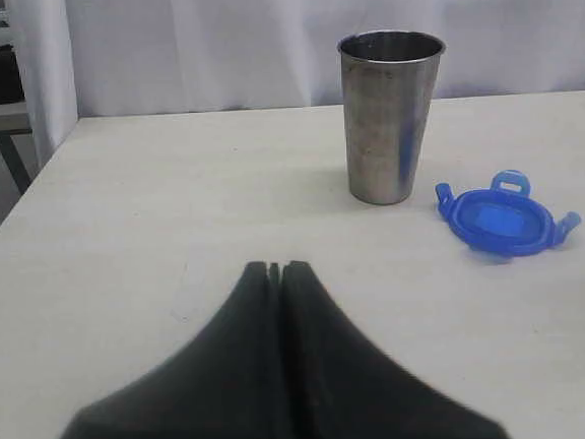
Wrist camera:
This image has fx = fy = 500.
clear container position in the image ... not found
cup position in the image ... [389, 116]
blue lid (x, y) ... [504, 217]
